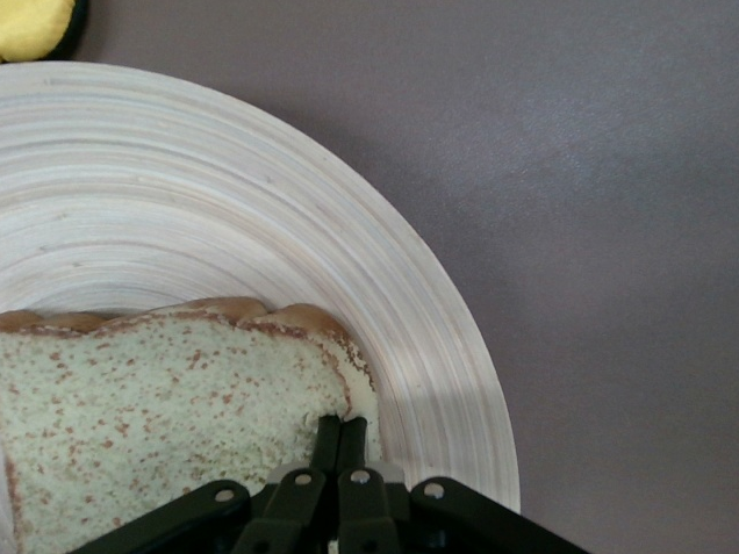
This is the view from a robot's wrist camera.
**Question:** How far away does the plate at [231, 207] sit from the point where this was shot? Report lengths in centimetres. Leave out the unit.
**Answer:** 15.3

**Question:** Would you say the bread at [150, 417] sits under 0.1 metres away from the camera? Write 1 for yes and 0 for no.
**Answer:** 0

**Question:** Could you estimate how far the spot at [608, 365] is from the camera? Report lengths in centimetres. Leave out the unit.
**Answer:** 18.6

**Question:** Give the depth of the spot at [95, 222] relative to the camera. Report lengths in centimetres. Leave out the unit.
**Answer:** 16.2

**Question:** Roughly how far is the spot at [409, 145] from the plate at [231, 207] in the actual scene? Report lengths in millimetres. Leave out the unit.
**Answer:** 74

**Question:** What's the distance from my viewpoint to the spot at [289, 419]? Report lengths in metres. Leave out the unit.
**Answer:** 0.151

